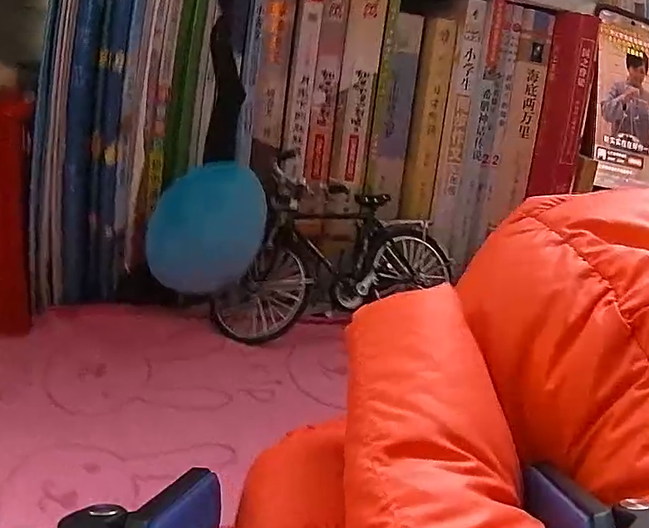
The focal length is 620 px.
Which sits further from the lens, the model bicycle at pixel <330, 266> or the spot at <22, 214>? the model bicycle at pixel <330, 266>
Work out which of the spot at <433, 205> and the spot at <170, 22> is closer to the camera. the spot at <170, 22>
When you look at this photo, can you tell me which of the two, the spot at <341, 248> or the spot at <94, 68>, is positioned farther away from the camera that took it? the spot at <341, 248>
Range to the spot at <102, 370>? 30.4 cm
